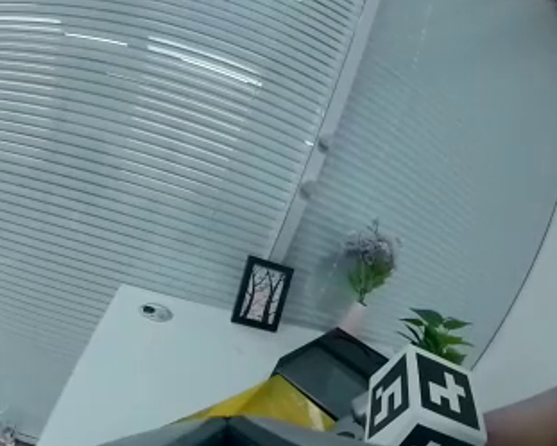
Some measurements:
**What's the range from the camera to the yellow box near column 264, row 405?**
Roughly 33 centimeters.

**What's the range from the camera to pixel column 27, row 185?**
Roughly 44 centimeters.

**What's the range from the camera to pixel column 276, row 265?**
Roughly 61 centimeters.

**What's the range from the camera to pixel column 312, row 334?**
Roughly 67 centimeters.

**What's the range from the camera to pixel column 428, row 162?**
Roughly 72 centimeters.

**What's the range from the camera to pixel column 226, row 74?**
Roughly 54 centimeters.

